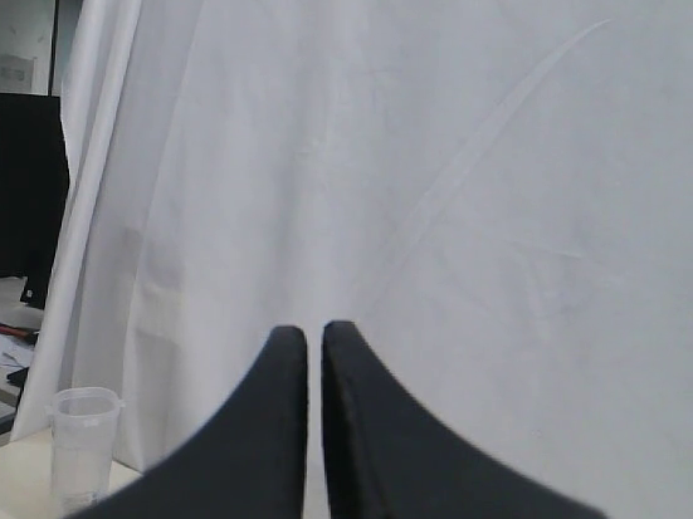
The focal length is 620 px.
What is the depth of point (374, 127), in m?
0.759
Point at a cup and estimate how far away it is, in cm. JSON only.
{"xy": [84, 412], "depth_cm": 79.4}
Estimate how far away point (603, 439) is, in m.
0.646
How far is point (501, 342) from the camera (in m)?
0.692
